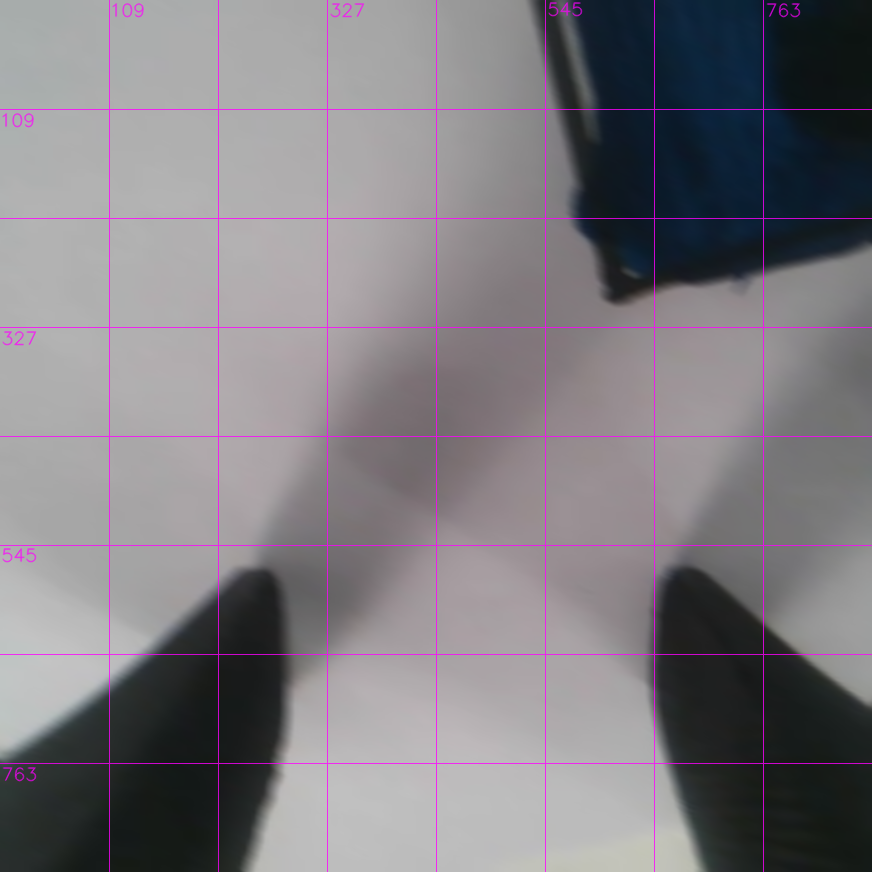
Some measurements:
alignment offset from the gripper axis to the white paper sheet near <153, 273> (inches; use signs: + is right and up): [-2, 2]
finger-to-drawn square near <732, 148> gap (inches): 3
